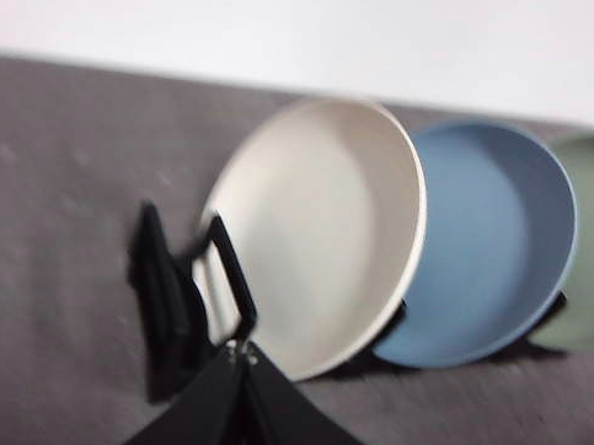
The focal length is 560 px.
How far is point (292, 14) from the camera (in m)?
0.728
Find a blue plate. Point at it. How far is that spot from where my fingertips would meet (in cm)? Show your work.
Where the fingertips would meet: pixel (241, 360), depth ≈ 13.3 cm
Blue plate: pixel (501, 215), depth ≈ 42.5 cm
Forward = object depth − fingertip depth = 42.5 − 13.3 = 29.2 cm
Right of the fingertips ≈ 19.7 cm
Down from the fingertips ≈ -5.1 cm
Distance = √(forward² + right² + down²) = √(29.2² + 19.7² + (-5.1)²) = 35.6 cm
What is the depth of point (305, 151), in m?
0.436
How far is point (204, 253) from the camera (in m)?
0.451
